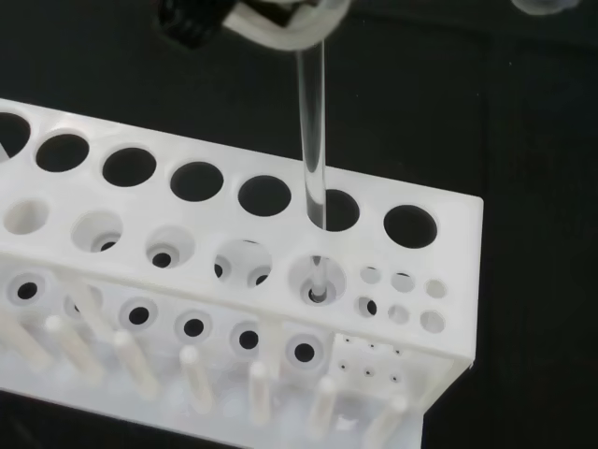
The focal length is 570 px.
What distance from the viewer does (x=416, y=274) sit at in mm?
214

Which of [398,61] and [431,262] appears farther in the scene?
[398,61]

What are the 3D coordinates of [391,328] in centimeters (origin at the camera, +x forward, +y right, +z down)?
(20.3, 3.2, 3.7)

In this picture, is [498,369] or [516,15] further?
[516,15]

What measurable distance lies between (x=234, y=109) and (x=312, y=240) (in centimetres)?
17.4

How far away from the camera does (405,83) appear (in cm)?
38.6

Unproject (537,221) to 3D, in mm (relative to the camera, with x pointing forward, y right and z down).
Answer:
(334, 137, -2)

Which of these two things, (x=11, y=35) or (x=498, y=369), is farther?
(x=11, y=35)

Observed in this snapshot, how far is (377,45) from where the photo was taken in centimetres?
40.4

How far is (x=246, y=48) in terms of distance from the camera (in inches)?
15.56

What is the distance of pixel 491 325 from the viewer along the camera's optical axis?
29.8cm

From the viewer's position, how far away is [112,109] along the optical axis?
36.0 centimetres

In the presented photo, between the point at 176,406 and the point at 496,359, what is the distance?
15.8 centimetres

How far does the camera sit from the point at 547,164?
1.169 feet

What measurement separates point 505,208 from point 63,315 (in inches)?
9.82

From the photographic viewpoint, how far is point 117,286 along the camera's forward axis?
0.29 meters

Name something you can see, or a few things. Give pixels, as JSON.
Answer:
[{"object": "clear glass rod", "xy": [313, 140]}, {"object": "white test tube rack", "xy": [234, 282]}]

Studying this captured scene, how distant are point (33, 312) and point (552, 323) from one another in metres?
0.27
